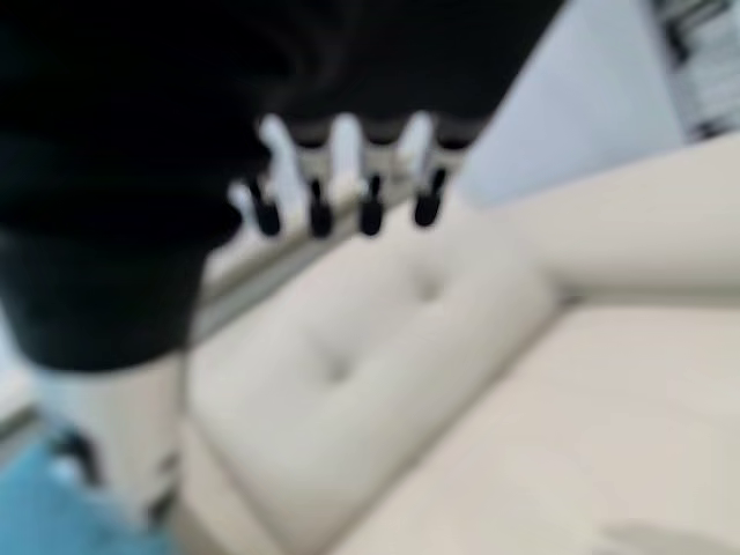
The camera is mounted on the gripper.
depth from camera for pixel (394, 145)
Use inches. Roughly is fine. 5 in
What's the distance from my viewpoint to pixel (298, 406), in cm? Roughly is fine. 56 cm
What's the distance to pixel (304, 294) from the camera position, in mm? 598 mm
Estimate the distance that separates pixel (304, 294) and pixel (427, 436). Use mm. 303 mm
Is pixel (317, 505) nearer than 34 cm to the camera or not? no
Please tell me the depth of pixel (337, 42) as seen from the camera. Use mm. 57 mm
